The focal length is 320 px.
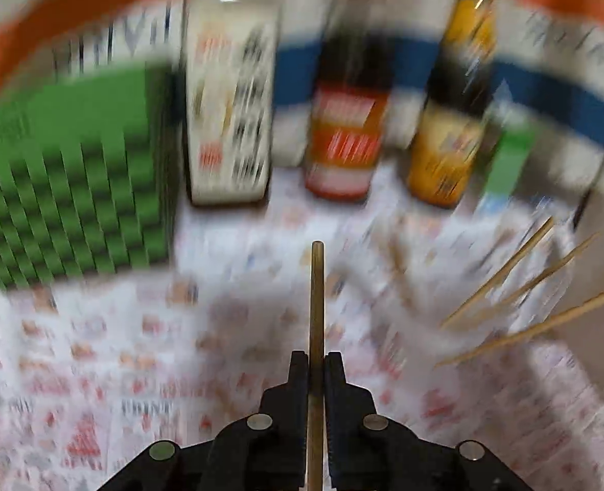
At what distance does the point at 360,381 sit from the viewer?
294mm

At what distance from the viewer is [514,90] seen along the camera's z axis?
10.95 inches

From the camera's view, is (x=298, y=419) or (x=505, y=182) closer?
(x=298, y=419)

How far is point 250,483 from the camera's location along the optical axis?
0.057m

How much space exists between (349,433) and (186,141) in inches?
8.32

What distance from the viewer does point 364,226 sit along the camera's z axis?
260 millimetres

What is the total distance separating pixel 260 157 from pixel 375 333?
0.237 metres

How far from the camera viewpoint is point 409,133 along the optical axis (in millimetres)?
279

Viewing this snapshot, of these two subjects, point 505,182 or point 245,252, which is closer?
point 245,252

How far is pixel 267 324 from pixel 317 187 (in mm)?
135

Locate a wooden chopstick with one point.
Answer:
(316,307)

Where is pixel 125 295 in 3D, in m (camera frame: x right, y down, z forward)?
(-0.143, 0.037, 0.223)

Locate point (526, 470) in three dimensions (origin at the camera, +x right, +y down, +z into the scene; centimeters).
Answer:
(22.8, 21.9, 19.2)

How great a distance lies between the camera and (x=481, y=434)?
23.5 cm

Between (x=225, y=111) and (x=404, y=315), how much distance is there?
0.685ft

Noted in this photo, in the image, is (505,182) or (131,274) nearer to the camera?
(131,274)

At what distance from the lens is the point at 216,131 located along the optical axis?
207 millimetres

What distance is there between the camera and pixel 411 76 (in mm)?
244
